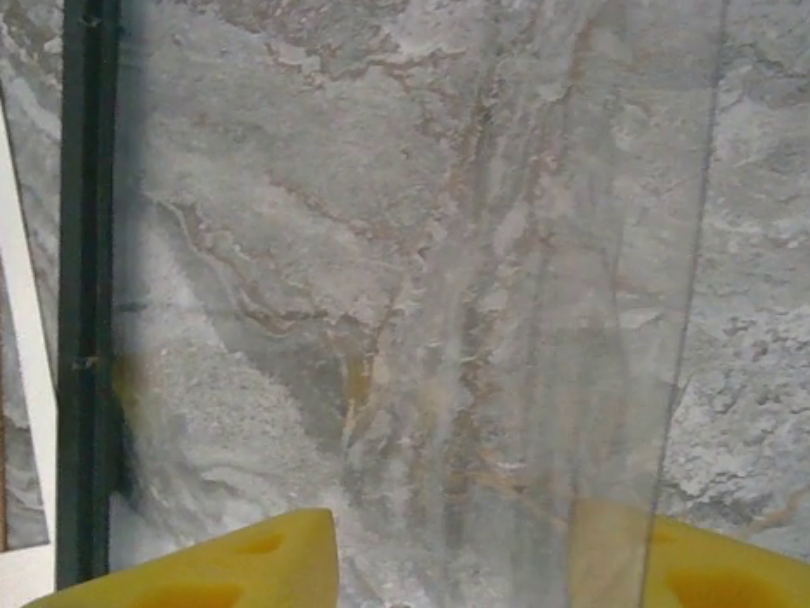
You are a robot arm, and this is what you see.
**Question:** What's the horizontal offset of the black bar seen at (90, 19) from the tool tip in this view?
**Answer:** 5.8 in left

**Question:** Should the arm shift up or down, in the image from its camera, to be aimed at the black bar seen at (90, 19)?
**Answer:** Up

